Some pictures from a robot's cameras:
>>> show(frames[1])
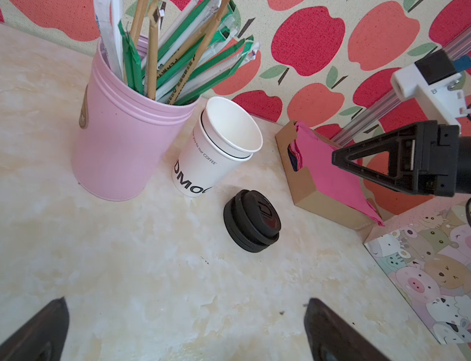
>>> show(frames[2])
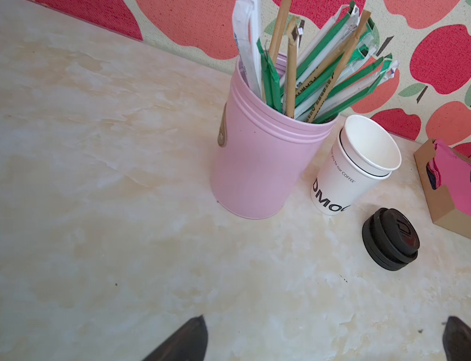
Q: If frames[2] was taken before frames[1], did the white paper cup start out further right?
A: yes
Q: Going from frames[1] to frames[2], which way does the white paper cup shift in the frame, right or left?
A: right
